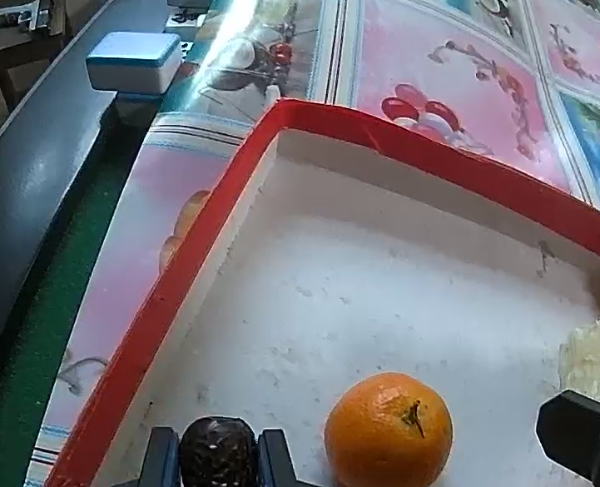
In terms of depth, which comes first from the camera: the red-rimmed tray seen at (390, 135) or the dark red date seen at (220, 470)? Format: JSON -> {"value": "dark red date"}
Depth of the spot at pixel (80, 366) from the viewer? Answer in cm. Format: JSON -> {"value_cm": 15.6}
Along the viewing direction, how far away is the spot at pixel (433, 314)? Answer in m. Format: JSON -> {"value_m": 0.182}
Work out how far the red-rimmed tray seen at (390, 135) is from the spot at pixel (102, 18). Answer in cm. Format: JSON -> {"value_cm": 24.4}
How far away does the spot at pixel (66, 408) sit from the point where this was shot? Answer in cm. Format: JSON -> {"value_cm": 14.7}
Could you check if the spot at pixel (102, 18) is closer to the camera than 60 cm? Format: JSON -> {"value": true}
